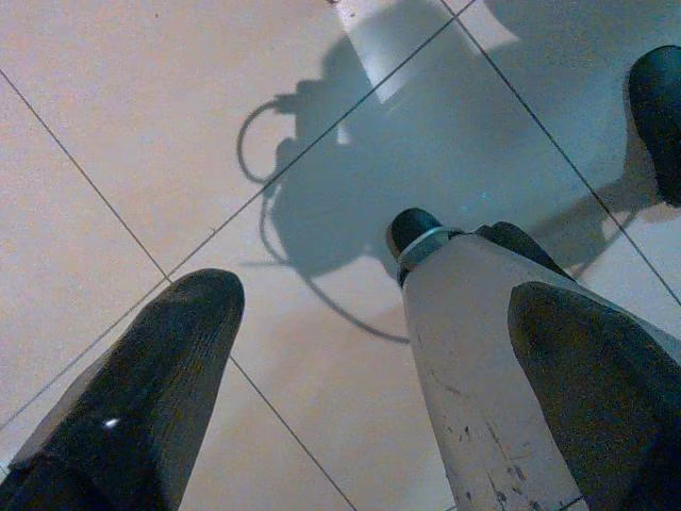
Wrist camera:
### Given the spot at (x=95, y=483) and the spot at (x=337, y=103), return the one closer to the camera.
the spot at (x=95, y=483)

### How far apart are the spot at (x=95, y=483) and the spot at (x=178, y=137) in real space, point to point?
623 mm

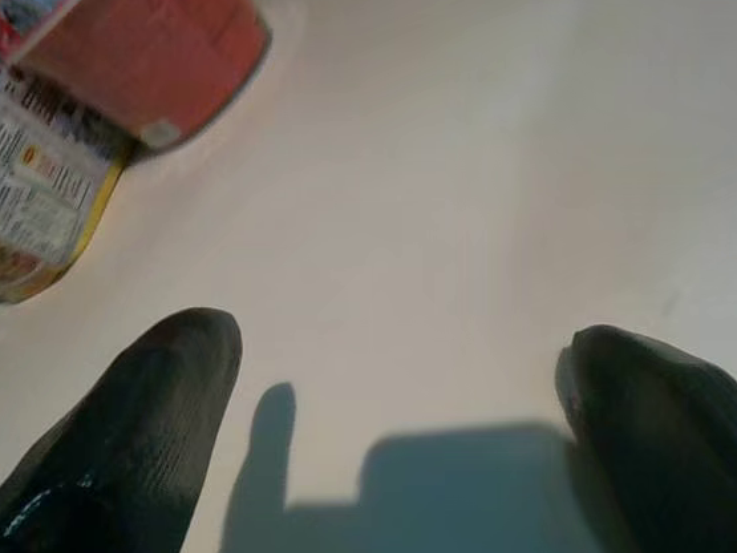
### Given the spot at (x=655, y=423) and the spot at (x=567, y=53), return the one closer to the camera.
the spot at (x=655, y=423)

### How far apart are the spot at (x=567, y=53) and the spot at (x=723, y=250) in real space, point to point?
84 mm

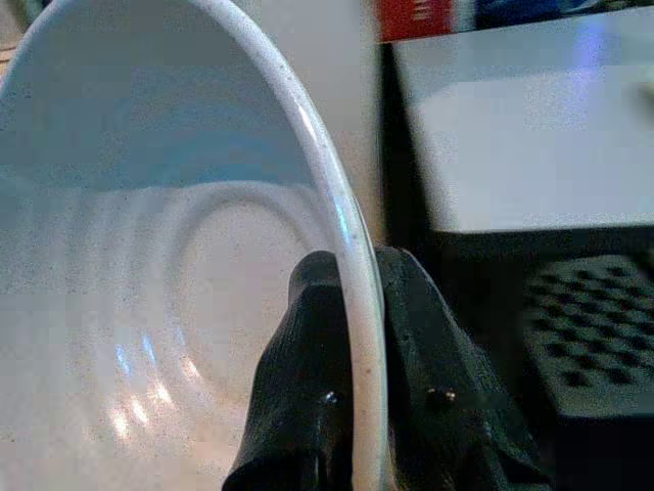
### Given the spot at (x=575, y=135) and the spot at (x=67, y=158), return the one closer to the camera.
the spot at (x=67, y=158)

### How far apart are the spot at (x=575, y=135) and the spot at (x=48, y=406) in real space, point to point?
422 mm

